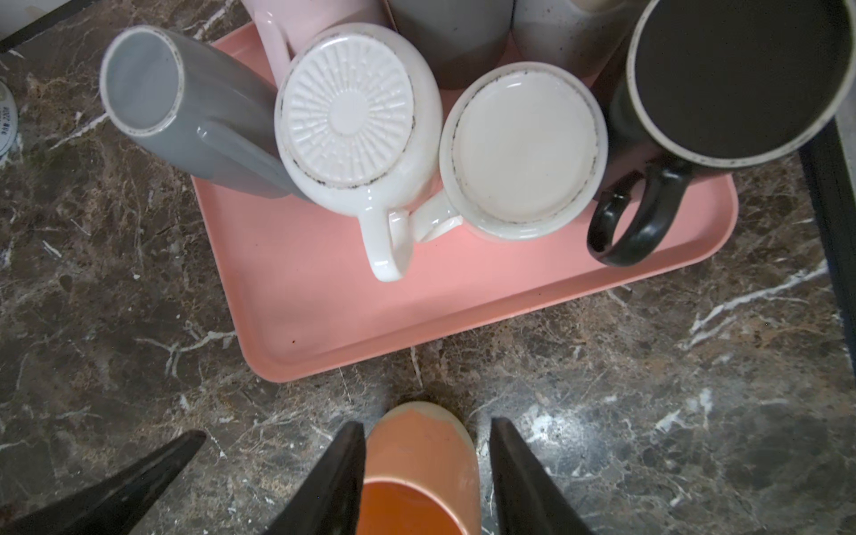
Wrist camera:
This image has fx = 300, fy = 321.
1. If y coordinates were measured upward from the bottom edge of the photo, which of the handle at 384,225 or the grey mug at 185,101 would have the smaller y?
The handle.
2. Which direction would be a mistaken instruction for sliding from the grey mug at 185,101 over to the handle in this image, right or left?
Left.
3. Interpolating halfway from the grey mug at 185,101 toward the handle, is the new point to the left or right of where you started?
Right.
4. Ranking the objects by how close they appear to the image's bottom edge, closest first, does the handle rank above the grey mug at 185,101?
Yes.
